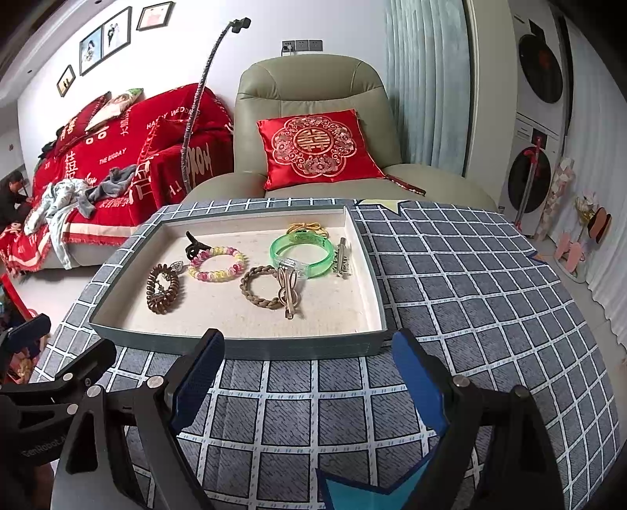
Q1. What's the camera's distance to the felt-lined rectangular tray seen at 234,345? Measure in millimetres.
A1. 170

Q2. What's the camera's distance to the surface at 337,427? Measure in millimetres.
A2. 141

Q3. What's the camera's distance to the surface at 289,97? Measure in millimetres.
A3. 897

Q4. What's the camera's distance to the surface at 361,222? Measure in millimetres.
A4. 353

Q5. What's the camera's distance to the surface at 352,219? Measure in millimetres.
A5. 293

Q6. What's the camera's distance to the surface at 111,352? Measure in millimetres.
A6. 110

